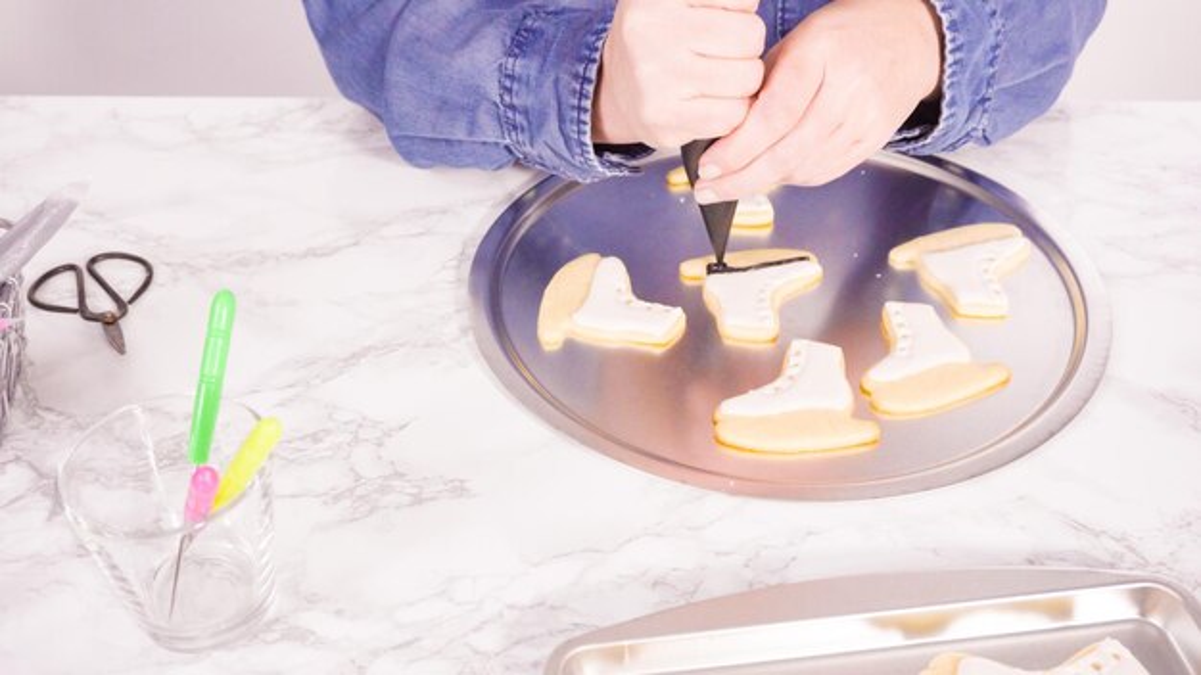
Measured side to side, is the cookie with white icing at [797, 407] larger than 0.2 meters?
Answer:
nope
How far should the jaws open to grab the clear glass cup? In meters, please.
Answer:
about 0.091 meters
How long is the round metal tray at [839, 315] in actual size? In meters, please.
Answer:
about 0.339 meters
